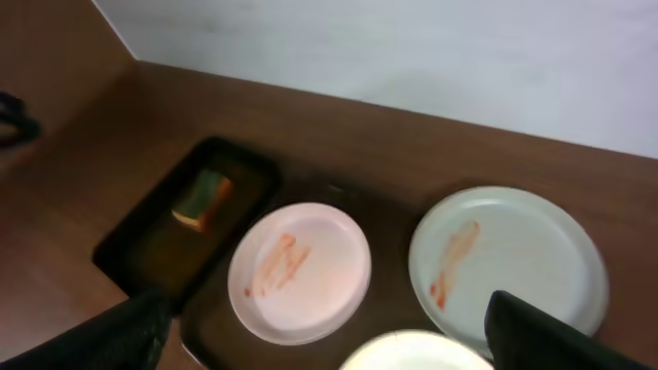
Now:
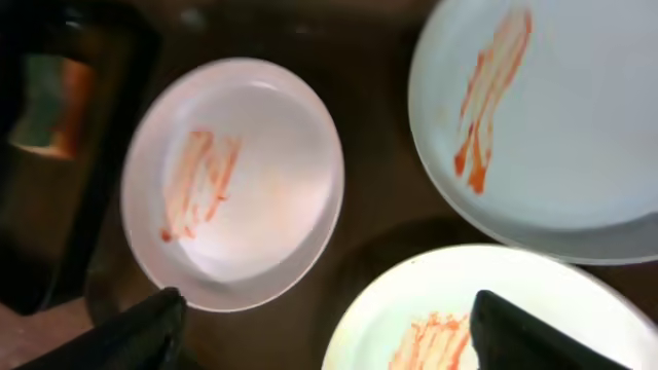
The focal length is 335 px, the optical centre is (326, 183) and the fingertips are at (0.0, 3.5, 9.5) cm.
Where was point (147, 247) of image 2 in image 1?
[236, 296]
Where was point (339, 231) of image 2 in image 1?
[357, 315]
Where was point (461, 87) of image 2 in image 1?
[439, 250]
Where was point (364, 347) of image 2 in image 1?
out of view
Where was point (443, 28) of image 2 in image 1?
[434, 218]
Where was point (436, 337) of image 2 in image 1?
out of view
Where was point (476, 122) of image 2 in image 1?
[445, 271]
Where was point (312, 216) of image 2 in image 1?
[343, 301]
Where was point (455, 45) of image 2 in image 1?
[440, 228]
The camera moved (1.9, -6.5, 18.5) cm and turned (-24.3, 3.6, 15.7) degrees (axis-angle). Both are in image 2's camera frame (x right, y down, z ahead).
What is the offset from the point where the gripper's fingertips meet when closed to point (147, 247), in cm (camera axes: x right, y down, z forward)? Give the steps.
Same point in image 1: (236, 296)
Lens distortion: small
With the camera's turn undone = (236, 296) rotated by (24.3, -3.6, -15.7) degrees = (233, 174)
Disparity in x = 233 - 147 = 86 px
Pixels from centre = 233 - 326 = -93 px
Depth = (focal length * move right - pixels from centre * move ahead) / disparity = (335 * 1.9 - (-93) * 18.5) / 86 = (636.5 - (-1720.5)) / 86 = 2357 / 86 = 27.4 cm
Right of the camera = (x - centre x) * depth / focal length = (147 - 326) * 27.4 / 335 = -14.6 cm
Down from the camera = (y - centre y) * depth / focal length = (247 - 183) * 27.4 / 335 = 5.2 cm
Offset = (right, down, depth) - fingertips = (-14.6, 5.2, 27.4) - (0.0, 3.5, 9.5) = (-14.6, 1.7, 17.9) cm
Between the fingers? no
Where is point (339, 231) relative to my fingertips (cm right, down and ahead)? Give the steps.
Same point in image 1: (357, 315)
Lens distortion: small
With the camera's turn undone = (357, 315) rotated by (24.3, -3.6, -15.7) degrees = (348, 159)
Disparity in y = 159 - 231 = -72 px
Pixels from centre = 159 - 183 = -24 px
Depth = (focal length * move down - pixels from centre * move ahead) / disparity = (335 * (-6.5) - (-24) * 18.5) / (-72) = (-2177.5 - (-444)) / (-72) = -1733.5 / (-72) = 24.1 cm
Right of the camera = (x - centre x) * depth / focal length = (339 - 326) * 24.1 / 335 = 0.9 cm
Down from the camera = (y - centre y) * depth / focal length = (231 - 183) * 24.1 / 335 = 3.5 cm
Offset = (right, down, depth) - fingertips = (0.9, 3.5, 24.1) - (0.0, 3.5, 9.5) = (0.9, 0.0, 14.6) cm
Between the fingers? no
